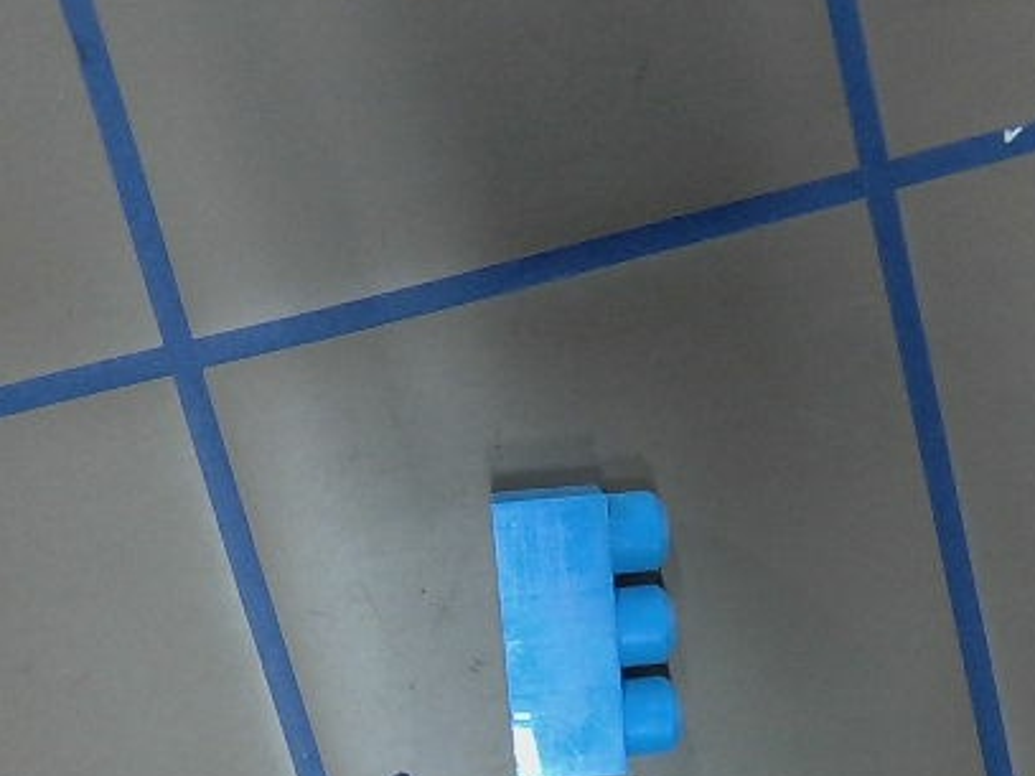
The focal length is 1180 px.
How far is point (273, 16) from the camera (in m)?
0.373
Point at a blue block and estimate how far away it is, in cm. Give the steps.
Position in the image: (565, 540)
Edge pixels: (505, 639), (675, 624)
Span in the image = sqrt((675 - 505)^2 + (639 - 624)^2) = 171 px
Physical span: about 5.6 cm
Depth = focal length * physical span / span in the image = 1180 * 5.6 / 171 = 38.6 cm
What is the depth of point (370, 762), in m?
0.416
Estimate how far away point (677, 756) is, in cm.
42.0
